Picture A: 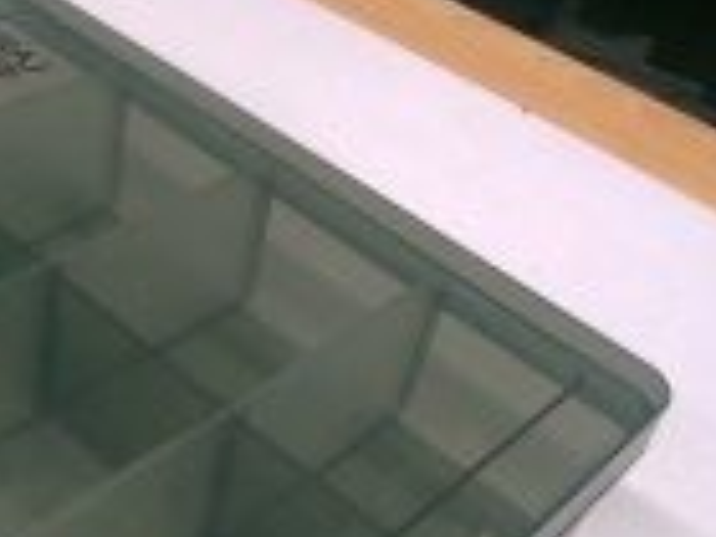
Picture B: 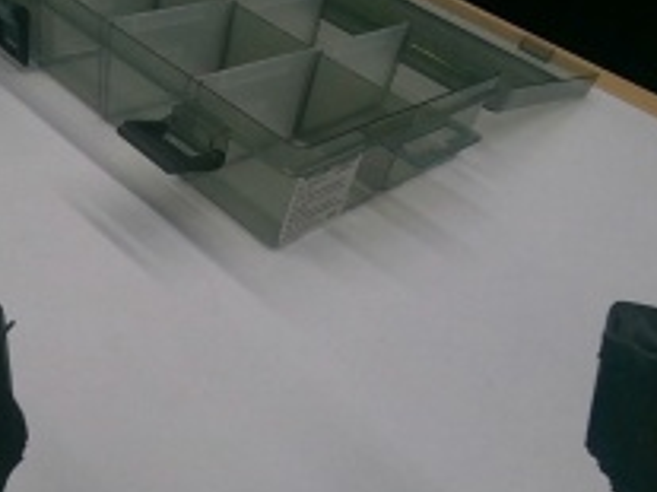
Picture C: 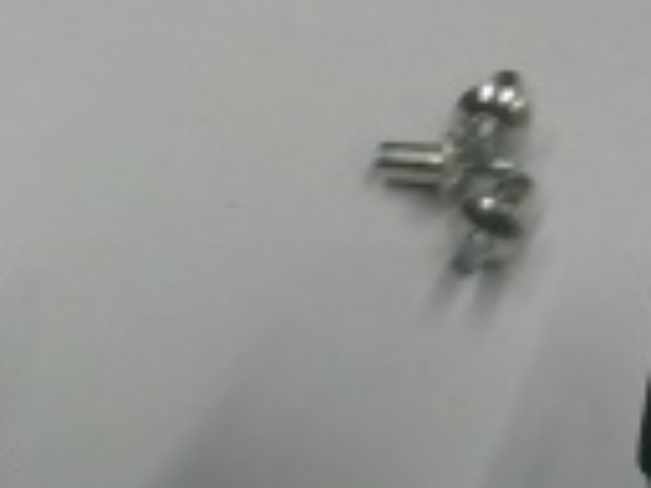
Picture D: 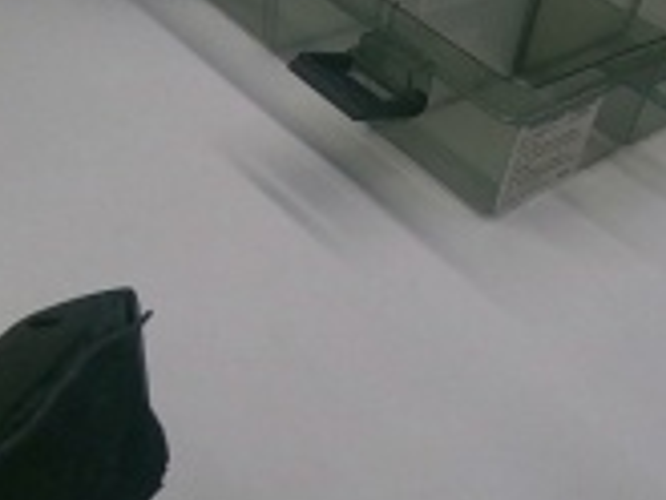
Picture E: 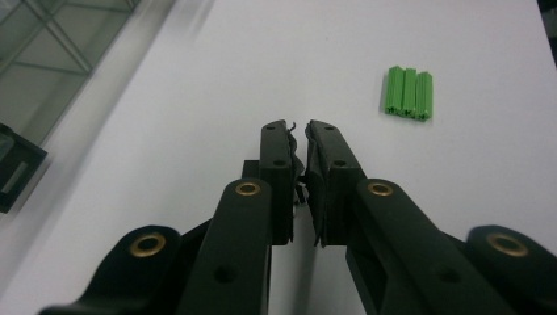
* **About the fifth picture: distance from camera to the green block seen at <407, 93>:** 5 inches.
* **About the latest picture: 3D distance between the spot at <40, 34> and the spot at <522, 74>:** 8 inches.
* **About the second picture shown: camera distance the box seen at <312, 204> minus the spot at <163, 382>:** 2 inches.
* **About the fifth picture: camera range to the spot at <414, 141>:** 5 inches.
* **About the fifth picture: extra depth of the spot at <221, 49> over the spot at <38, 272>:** 2 inches.
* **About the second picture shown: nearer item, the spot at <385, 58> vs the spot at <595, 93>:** The spot at <385, 58>.
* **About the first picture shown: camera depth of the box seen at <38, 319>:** 8 inches.
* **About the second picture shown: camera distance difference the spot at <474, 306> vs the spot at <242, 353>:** 2 inches.
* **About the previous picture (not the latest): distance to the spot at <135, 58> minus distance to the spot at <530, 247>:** 2 inches.
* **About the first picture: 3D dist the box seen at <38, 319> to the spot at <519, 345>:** 4 inches.
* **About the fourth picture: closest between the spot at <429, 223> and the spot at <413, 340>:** The spot at <413, 340>.
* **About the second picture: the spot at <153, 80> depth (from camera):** 9 inches.
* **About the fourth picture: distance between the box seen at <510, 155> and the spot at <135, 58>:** 5 inches.
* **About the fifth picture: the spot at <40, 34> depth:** 4 inches.
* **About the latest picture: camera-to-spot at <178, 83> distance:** 6 inches.
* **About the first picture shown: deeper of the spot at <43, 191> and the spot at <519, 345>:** The spot at <43, 191>.
